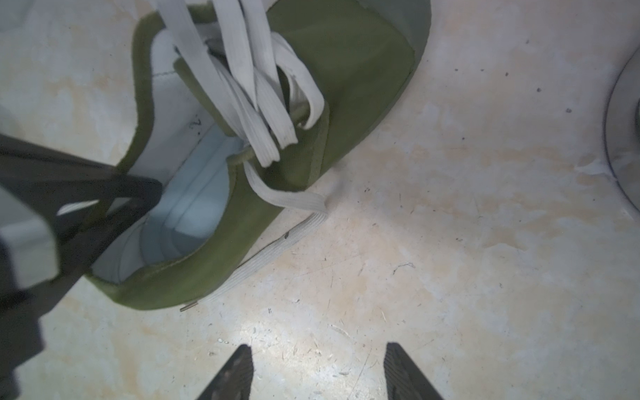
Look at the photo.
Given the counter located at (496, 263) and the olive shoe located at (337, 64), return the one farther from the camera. The more distant is the counter.
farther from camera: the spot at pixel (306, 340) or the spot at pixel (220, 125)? The farther one is the spot at pixel (306, 340).
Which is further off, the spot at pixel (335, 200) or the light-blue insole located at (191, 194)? The farther one is the spot at pixel (335, 200).
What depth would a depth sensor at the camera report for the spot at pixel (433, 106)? Looks like 177 mm.
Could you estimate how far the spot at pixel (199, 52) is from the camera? 93 mm or so.
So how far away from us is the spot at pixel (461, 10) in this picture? Approximately 176 mm.
